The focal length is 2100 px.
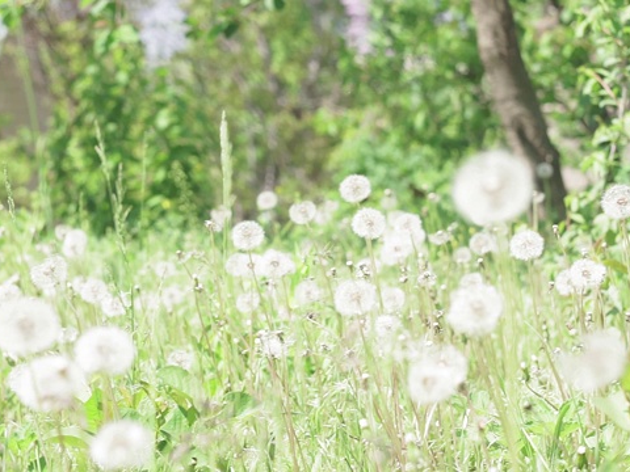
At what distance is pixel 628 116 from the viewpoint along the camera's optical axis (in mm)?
7104

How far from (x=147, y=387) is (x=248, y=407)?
0.71ft

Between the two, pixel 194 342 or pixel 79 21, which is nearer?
pixel 194 342

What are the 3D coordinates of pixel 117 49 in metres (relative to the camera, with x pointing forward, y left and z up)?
(13.68, 1.29, 1.22)

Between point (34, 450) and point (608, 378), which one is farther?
point (34, 450)

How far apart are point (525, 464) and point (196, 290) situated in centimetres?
81

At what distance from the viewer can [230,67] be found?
30.3 m

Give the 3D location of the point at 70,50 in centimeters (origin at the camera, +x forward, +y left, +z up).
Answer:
(2251, 263, 199)

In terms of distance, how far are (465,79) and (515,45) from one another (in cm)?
379

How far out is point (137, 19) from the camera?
29.5 meters

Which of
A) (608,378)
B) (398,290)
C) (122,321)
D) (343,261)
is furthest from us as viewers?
(343,261)

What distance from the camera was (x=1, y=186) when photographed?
23057 mm

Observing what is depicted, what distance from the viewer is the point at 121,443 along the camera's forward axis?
2524 mm

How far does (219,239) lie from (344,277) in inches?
176

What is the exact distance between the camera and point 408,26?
43.9 feet

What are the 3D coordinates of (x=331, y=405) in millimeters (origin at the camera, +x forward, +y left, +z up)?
(4349, -34, -352)

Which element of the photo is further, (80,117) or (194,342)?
(80,117)

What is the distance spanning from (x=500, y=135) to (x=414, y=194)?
158 centimetres

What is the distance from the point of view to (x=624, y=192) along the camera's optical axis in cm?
375

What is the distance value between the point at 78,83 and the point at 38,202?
2.18 m

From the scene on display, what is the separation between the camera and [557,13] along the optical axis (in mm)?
12502

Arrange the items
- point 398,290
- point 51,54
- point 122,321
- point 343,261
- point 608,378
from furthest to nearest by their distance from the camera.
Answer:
point 51,54 > point 343,261 > point 122,321 > point 398,290 > point 608,378

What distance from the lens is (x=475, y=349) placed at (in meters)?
4.06
